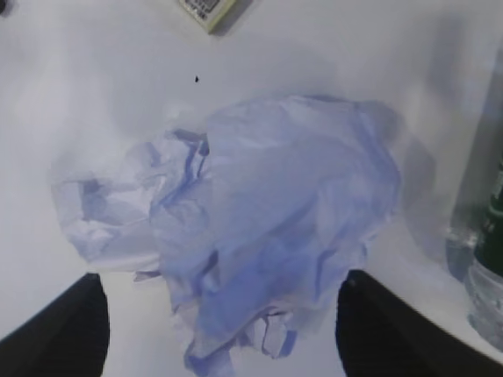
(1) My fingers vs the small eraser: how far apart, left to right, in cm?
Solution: Left 0.3 centimeters
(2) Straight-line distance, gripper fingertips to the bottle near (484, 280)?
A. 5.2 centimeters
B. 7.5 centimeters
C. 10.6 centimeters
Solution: C
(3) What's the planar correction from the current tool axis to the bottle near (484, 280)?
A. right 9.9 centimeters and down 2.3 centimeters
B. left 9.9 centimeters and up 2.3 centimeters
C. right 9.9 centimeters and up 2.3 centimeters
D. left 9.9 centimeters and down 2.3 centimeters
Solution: A
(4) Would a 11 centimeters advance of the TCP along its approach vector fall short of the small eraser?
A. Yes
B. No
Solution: B
